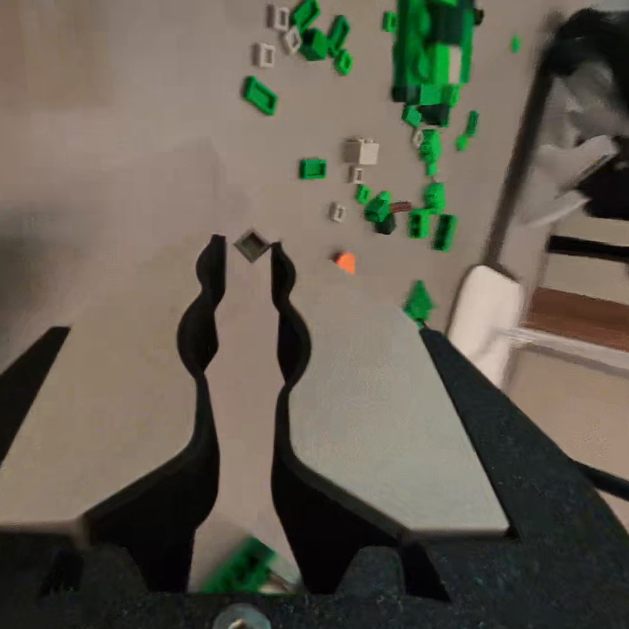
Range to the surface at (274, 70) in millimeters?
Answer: 192 millimeters
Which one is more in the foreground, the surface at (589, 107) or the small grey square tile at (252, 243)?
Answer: the small grey square tile at (252, 243)
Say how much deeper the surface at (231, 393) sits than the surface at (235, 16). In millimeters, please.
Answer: 50 millimeters
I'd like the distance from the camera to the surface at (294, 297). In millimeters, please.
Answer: 102 millimeters
